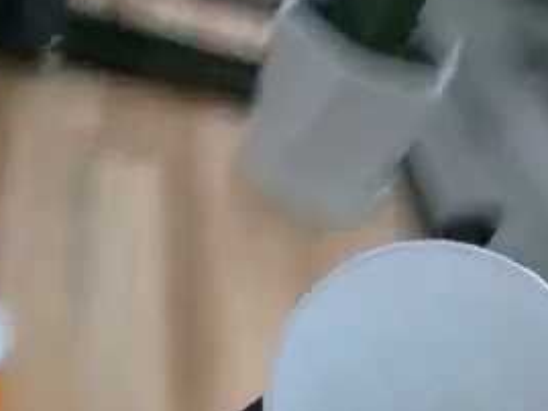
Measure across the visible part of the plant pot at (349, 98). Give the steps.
True size ≈ 12.8 cm
Opposite edges: (257, 82), (412, 143)
Size in the image = √((412 − 257)² + (143 − 82)²) = 167 px
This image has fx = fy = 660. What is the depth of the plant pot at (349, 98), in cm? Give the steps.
Depth = focal length × true size ÷ size in the image = 660 × 12.8 ÷ 167 = 50.6 cm
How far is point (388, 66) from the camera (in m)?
0.483
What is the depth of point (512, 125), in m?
3.020
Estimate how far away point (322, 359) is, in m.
0.090
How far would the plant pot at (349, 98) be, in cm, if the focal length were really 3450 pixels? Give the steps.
Depth = focal length × true size ÷ size in the image = 3450 × 12.8 ÷ 167 = 264.4 cm
